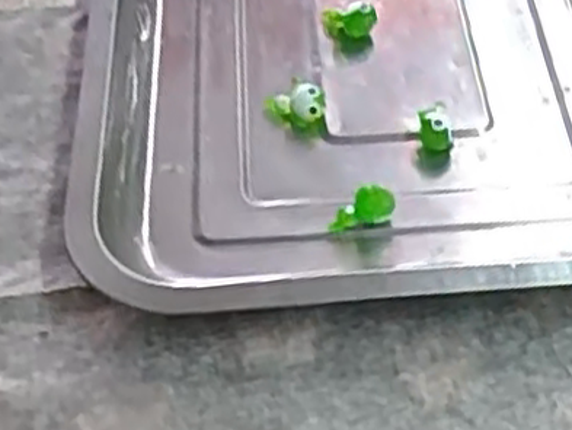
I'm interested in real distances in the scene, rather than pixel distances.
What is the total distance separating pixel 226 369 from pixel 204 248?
0.181 ft

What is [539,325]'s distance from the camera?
1.192ft

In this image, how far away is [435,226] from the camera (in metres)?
0.390

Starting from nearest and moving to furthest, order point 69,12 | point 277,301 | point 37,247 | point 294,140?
point 277,301
point 37,247
point 294,140
point 69,12

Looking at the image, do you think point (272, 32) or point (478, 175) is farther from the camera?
point (272, 32)

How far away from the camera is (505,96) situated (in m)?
0.430

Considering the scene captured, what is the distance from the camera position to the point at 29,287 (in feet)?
1.238

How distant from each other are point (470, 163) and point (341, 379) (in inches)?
4.64

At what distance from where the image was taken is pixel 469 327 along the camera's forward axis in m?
0.362

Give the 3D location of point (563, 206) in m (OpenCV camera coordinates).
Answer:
(0.111, -0.003, 0.392)

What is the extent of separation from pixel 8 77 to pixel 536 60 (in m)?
0.231

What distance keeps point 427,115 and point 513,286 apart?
93mm

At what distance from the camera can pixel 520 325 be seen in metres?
0.363

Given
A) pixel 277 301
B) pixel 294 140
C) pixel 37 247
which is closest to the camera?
pixel 277 301

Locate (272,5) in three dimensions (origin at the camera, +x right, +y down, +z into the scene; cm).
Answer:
(-0.6, -10.1, 48.9)

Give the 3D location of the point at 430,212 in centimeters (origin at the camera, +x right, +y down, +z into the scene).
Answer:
(5.7, -0.1, 39.2)

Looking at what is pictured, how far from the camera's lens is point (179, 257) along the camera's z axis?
0.387m

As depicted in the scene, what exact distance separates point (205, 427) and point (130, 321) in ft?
0.166

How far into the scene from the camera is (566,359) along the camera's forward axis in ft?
1.152

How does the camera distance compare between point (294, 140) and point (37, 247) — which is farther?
point (294, 140)

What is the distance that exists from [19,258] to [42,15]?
14.0 centimetres

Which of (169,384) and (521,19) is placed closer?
(169,384)

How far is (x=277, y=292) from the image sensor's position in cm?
34.8
